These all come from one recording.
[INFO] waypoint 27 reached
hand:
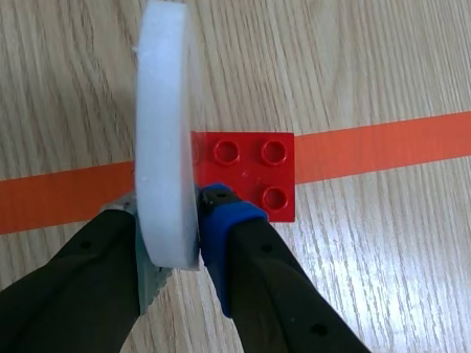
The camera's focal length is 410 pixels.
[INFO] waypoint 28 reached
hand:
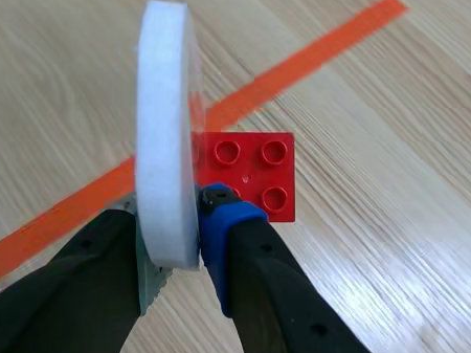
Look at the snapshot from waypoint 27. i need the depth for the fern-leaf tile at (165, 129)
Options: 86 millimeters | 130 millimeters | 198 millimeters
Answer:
86 millimeters
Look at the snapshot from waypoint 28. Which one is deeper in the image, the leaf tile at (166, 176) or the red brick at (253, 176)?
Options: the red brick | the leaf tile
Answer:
the red brick
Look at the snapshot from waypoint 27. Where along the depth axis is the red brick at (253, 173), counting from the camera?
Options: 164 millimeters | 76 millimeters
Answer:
164 millimeters
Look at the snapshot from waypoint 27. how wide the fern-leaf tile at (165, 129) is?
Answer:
13 millimeters
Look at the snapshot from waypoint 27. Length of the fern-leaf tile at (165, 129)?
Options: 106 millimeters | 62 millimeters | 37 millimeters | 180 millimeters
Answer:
62 millimeters
